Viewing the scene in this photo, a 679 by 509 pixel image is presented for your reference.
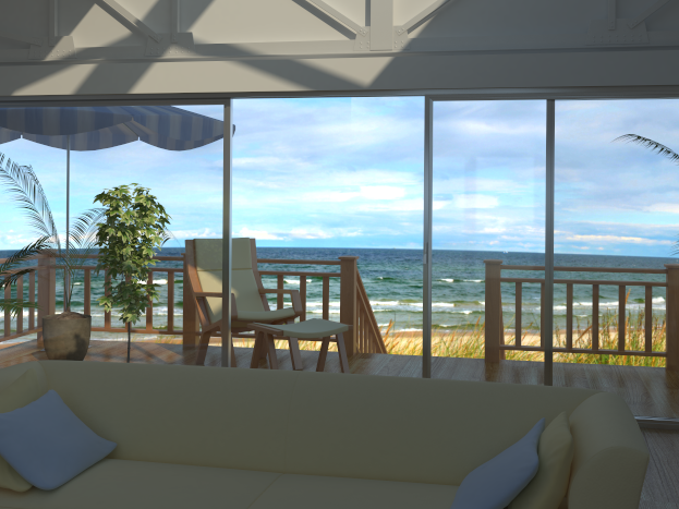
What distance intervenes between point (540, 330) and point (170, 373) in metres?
2.76

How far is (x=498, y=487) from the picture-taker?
2.93 m

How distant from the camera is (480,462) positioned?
11.5ft

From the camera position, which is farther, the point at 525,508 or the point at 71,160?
the point at 71,160

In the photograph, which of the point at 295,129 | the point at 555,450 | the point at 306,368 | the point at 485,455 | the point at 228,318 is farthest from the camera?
the point at 295,129

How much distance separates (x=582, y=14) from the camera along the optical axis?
5.75 m

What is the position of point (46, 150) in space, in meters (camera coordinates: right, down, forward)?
(-2.01, -0.71, 6.54)

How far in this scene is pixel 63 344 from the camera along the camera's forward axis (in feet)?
21.6

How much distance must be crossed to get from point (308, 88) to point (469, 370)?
2.00 m

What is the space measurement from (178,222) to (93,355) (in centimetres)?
109

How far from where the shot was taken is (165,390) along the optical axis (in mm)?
3805

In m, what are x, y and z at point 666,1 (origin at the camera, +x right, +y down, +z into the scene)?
(1.90, -1.47, 5.60)

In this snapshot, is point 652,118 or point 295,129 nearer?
point 652,118

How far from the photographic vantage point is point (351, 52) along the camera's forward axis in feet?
19.6

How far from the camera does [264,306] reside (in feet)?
25.9

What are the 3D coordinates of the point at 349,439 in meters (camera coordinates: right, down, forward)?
(0.03, 0.68, 3.59)

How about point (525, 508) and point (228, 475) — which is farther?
point (228, 475)

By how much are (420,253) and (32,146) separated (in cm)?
689

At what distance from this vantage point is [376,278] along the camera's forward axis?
1272 cm

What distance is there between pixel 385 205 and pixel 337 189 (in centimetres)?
66

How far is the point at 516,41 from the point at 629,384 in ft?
7.02

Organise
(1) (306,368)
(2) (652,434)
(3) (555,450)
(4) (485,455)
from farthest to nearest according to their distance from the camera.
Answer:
(1) (306,368)
(2) (652,434)
(4) (485,455)
(3) (555,450)

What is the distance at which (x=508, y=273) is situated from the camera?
5.91 metres
